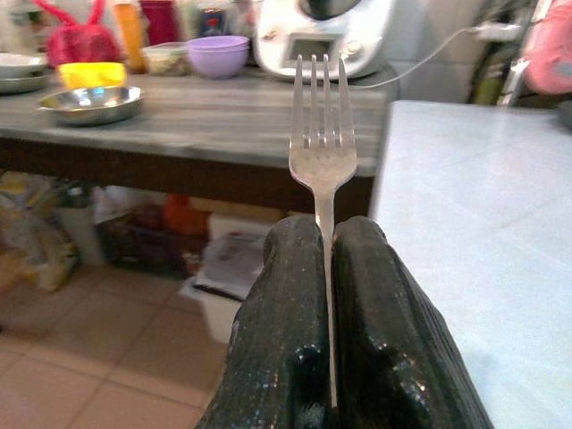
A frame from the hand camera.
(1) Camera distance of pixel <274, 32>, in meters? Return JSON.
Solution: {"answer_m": 0.804}
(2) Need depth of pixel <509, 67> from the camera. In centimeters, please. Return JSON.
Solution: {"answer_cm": 63.3}
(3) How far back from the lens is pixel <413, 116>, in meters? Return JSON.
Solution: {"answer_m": 0.589}
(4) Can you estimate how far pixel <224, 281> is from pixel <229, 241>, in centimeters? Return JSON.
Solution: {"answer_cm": 16.0}
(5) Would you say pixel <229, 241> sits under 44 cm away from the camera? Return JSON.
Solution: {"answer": false}
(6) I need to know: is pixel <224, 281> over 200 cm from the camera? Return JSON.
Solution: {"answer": false}
